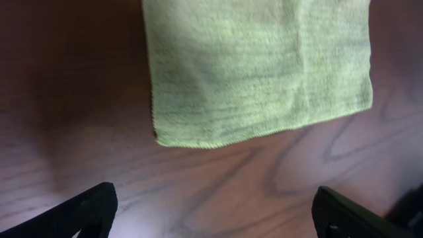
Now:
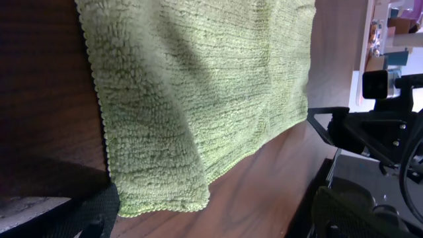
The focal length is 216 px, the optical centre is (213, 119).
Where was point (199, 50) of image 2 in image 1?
[228, 41]
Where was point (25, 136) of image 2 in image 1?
[129, 85]
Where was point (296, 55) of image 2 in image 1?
[345, 41]
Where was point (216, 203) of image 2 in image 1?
[256, 165]
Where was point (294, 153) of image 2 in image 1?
[364, 146]
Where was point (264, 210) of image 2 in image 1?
hidden
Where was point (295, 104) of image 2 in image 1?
[354, 91]
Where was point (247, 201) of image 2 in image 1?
[294, 176]
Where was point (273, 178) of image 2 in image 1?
[332, 165]
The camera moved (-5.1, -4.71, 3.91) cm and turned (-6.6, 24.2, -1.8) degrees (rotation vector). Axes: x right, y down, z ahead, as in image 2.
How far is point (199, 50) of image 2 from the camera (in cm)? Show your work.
In image 1: (228, 41)
Lens distortion: small
Corrected for the turn = (228, 41) rotated by (6.6, -24.2, 1.8) degrees = (135, 4)
Disparity in x = 135 - 199 = -64 px
Pixels from centre = 135 - 213 = -78 px
Depth = (focal length * move right - pixels from centre * move ahead) / disparity = (216 * (-5.1) - (-78) * 3.91) / (-64) = (-1101.6 - (-304.98)) / (-64) = -796.62 / (-64) = 12.4 cm
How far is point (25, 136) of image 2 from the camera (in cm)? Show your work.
In image 1: (129, 85)
Lens distortion: small
Corrected for the turn = (129, 85) rotated by (6.6, -24.2, 1.8) degrees = (-10, 37)
Disparity in y = 37 - 136 = -99 px
Pixels from centre = 37 - 119 = -82 px
Depth = (focal length * move down - pixels from centre * move ahead) / disparity = (216 * (-4.71) - (-82) * 3.91) / (-99) = (-1017.36 - (-320.62)) / (-99) = -696.74 / (-99) = 7.0 cm
